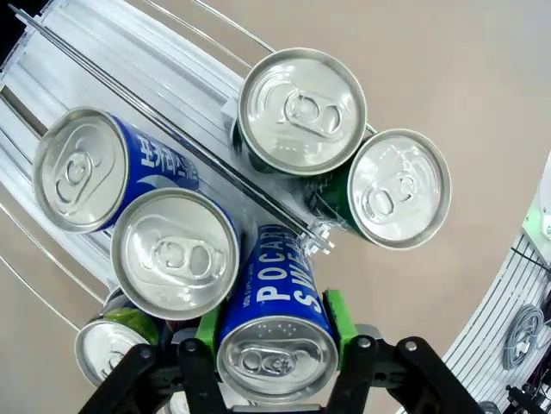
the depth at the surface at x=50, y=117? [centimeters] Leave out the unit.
22.4
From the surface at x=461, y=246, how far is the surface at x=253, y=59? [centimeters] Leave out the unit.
28.0
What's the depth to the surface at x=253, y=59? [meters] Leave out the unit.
0.248
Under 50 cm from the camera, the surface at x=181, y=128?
Yes
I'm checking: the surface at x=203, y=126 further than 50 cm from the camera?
No
